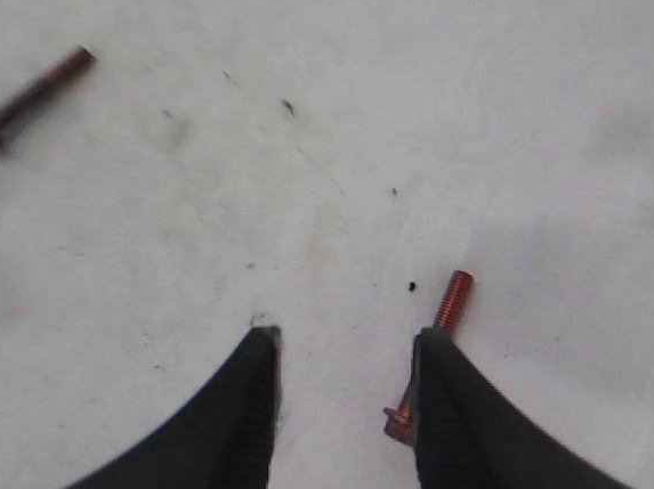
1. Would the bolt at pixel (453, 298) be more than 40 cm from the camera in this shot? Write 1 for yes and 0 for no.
0
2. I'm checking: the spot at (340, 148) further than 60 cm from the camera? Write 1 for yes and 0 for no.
0
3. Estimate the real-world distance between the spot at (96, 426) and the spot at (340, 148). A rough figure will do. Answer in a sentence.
The estimated distance from the spot at (340, 148) to the spot at (96, 426) is 18 cm.
